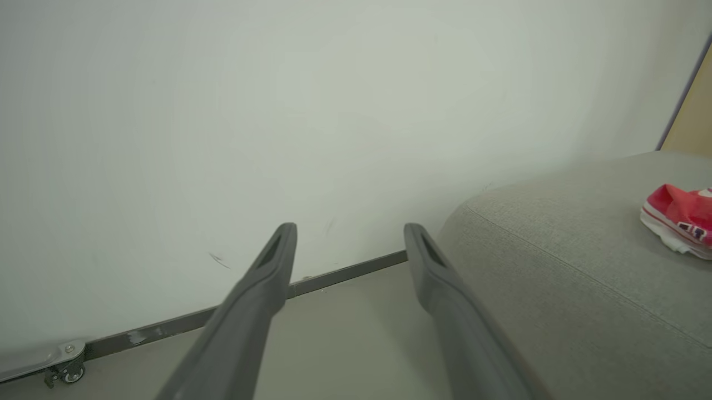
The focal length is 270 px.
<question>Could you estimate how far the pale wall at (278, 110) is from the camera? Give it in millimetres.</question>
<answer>About 546 mm from the camera.</answer>
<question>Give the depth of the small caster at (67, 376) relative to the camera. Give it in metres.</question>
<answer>Around 0.507 m.</answer>
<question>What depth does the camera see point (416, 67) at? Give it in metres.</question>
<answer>I'd estimate 0.634 m.</answer>
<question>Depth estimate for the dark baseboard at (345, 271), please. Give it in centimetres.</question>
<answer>Estimated at 80.4 cm.</answer>
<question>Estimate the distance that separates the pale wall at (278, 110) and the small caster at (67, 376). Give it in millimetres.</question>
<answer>Close to 692 mm.</answer>
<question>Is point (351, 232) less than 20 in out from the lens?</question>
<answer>nope</answer>
